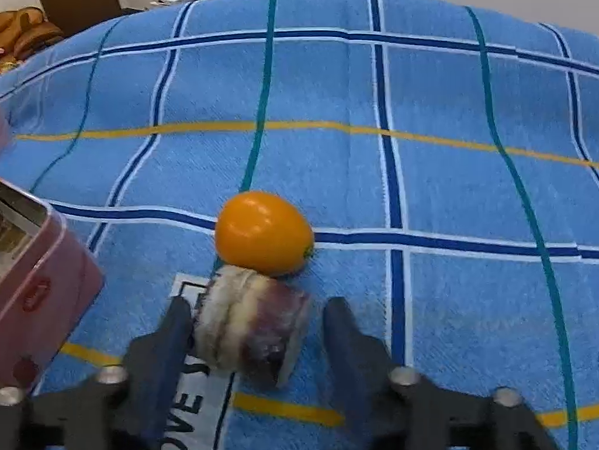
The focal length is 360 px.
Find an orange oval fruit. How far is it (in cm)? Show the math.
Pixel: (262, 234)
Edge pixels: (217, 219), (312, 247)
Size in the image = √((312 - 217)² + (247 - 219)²) = 99 px
Actual size ≈ 4.0 cm
Depth = focal length × actual size / size in the image = 360 × 4.0 / 99 = 14.5 cm
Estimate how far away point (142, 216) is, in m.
0.187
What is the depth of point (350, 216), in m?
0.164
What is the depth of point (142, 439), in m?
0.061
